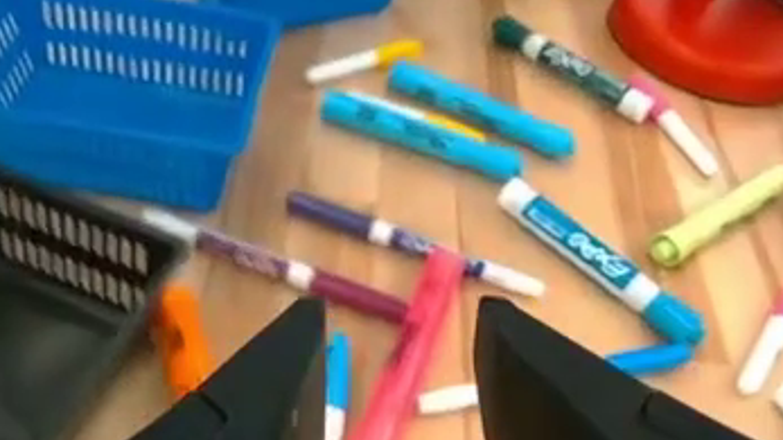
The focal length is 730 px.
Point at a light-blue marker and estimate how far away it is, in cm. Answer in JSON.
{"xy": [617, 276], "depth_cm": 36.1}
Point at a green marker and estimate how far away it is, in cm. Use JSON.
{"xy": [628, 100], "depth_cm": 46.9}
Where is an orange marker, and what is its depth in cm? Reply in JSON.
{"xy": [181, 339], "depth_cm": 30.8}
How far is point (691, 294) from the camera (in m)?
0.378
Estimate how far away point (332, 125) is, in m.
0.436
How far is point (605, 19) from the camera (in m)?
0.560
